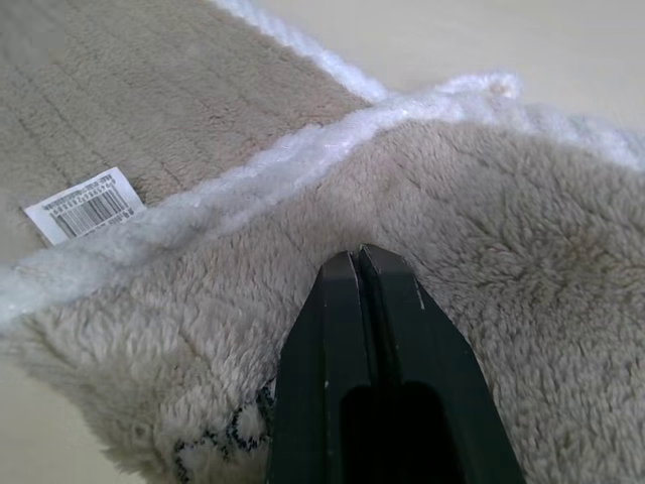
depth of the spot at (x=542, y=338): 79mm
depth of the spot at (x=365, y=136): 112mm
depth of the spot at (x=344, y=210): 103mm
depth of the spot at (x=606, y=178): 92mm
